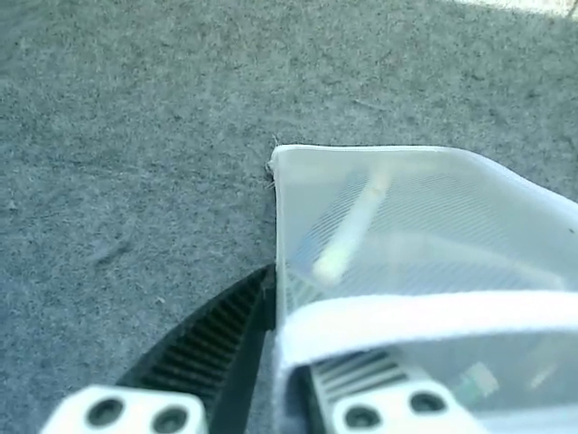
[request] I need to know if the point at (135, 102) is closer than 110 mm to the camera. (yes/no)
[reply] No.
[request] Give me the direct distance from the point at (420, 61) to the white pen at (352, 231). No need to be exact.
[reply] 131 mm.
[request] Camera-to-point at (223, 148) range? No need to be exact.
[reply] 281 mm.
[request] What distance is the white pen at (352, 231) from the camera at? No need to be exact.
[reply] 253 mm.
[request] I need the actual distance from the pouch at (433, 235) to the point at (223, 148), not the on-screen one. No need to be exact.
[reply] 149 mm.
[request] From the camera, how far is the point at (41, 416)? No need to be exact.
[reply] 272 mm.
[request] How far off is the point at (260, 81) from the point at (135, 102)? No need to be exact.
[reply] 88 mm.
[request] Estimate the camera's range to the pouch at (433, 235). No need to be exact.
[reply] 255 mm.
